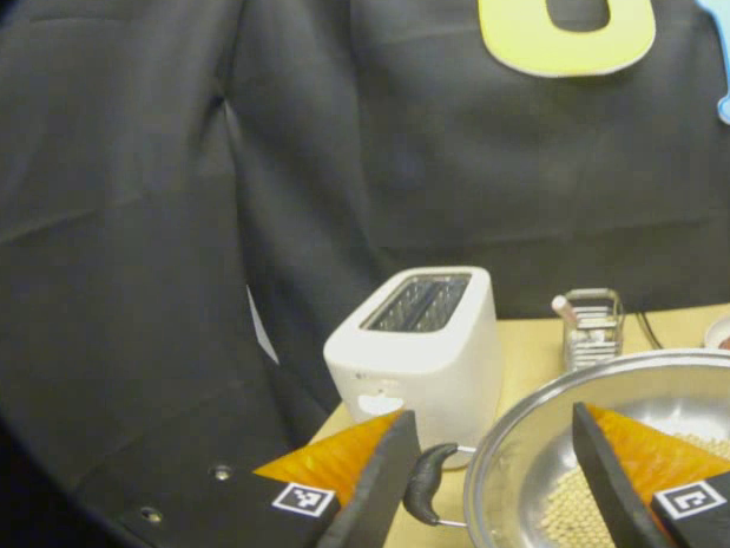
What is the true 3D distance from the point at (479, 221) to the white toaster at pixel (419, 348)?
Around 38 cm, point to point.
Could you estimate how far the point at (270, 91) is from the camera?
About 69 cm.
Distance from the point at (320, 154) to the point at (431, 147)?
Around 22 cm.
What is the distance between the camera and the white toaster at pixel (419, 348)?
Maybe 32 cm.
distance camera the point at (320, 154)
69 cm or so.
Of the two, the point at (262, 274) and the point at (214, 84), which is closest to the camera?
Pretty sure it's the point at (214, 84).
